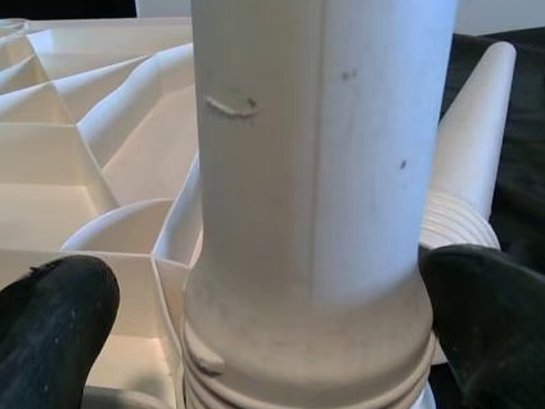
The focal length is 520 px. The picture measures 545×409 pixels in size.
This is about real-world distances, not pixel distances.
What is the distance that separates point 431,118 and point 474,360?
0.124ft

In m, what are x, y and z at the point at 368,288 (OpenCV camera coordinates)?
(0.013, 0.012, 0.074)

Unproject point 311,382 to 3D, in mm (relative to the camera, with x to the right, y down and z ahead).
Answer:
(6, 27, 79)

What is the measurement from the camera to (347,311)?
7.5 centimetres

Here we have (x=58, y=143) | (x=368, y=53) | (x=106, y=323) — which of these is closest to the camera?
(x=368, y=53)

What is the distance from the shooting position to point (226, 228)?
76mm

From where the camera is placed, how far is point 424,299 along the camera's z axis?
0.087m

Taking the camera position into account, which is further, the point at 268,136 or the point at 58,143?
the point at 58,143

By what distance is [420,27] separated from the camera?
0.066 meters

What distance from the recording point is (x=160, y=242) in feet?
0.506

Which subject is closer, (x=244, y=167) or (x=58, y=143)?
(x=244, y=167)

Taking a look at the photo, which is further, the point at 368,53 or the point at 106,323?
the point at 106,323

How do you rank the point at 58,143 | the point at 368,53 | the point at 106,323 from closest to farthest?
the point at 368,53
the point at 106,323
the point at 58,143

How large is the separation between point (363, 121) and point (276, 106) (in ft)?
0.035

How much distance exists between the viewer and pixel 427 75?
69 mm

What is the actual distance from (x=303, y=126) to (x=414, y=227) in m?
0.023

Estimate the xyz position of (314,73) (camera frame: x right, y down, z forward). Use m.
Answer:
(0.005, -0.016, 0.064)

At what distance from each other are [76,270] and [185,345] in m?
0.022

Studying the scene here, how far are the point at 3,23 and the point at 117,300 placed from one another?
1.531 ft

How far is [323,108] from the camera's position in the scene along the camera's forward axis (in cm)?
6.5

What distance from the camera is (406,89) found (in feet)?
0.217

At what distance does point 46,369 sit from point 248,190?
1.40 inches

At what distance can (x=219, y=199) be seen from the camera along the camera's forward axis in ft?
0.247
